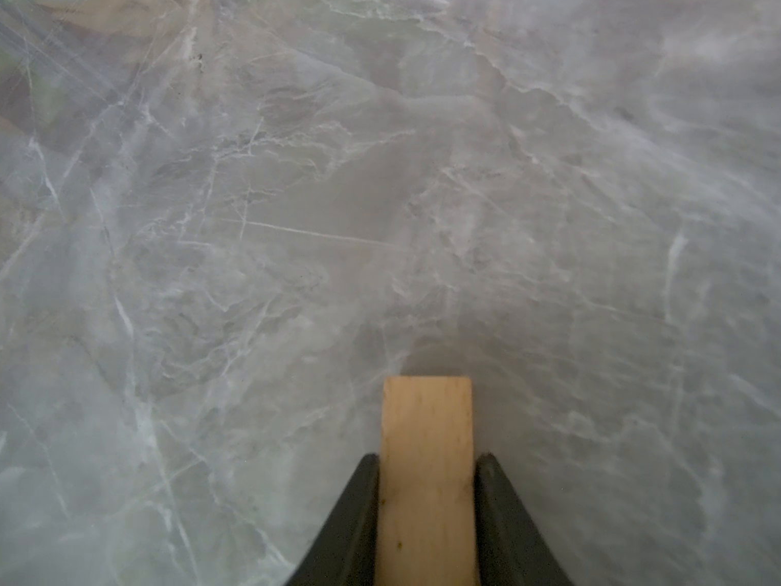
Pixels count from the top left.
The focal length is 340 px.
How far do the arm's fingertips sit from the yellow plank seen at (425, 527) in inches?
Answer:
0.5 inches
